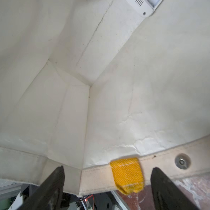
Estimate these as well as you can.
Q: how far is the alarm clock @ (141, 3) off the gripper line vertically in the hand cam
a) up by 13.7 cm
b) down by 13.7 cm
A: a
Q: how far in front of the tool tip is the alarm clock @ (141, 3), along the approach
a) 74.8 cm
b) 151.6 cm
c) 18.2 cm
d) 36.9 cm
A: c
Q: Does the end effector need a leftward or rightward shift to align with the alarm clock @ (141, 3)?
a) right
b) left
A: a
